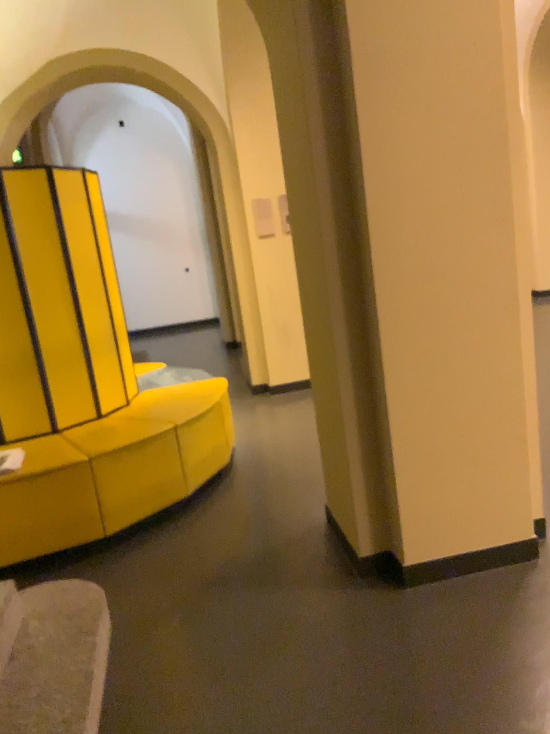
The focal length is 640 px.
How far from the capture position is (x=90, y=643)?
84.8 inches

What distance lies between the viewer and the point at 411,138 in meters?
2.18

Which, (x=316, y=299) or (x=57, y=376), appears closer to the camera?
(x=316, y=299)

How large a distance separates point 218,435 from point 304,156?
6.19ft

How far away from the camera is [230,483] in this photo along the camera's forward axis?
12.4 feet

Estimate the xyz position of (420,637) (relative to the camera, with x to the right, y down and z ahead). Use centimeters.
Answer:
(49, 92, 218)

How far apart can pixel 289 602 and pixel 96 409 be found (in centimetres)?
186

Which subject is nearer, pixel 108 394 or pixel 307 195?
pixel 307 195

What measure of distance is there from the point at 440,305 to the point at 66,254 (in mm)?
2209

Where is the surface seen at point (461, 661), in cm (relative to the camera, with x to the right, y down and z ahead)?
(59, 94, 205)

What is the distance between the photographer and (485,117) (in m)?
2.21

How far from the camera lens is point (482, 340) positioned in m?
2.37

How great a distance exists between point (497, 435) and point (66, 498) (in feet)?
6.47

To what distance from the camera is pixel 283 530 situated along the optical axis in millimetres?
3092

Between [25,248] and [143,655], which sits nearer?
[143,655]

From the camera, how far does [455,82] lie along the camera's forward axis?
2.17 metres

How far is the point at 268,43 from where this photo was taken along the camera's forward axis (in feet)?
7.81

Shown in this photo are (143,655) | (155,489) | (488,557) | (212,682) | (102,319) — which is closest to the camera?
(212,682)

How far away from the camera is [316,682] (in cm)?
204

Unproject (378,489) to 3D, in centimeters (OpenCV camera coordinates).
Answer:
(41, 49, 256)

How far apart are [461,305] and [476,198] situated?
38 cm

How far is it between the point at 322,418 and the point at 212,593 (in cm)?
88

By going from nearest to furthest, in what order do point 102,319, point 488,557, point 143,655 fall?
point 143,655 < point 488,557 < point 102,319
